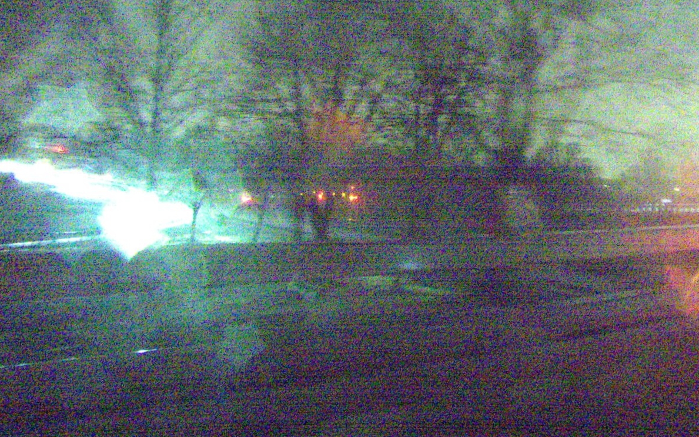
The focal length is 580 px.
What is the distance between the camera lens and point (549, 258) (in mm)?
3685

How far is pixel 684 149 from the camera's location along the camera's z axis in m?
13.3

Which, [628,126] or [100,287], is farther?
[100,287]

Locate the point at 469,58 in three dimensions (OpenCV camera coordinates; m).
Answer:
(2.34, -2.99, 10.99)

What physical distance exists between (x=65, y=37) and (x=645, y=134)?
1415cm

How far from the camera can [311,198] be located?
2645 centimetres

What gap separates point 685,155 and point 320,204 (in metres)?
17.2

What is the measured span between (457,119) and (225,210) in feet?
107

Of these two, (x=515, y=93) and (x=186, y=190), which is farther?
(x=186, y=190)

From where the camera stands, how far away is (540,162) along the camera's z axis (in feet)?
37.4

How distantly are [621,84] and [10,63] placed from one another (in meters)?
15.2

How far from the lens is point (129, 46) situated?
24045 mm

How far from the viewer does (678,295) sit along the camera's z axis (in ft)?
13.1

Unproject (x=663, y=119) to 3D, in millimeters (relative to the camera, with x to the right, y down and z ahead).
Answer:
(7430, -2239, 13052)

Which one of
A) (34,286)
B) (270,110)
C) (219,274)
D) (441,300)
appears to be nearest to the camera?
(441,300)

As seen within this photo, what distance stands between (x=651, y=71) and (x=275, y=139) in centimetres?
1283

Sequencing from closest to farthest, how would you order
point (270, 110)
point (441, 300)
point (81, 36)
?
point (441, 300) < point (81, 36) < point (270, 110)

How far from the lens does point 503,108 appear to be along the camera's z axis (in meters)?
12.3

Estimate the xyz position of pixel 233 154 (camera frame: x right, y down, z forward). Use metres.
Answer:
(-4.38, -2.35, 22.42)

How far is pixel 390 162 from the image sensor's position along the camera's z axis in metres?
27.7

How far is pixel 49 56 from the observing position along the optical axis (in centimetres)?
1394

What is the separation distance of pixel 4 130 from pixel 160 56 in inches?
510
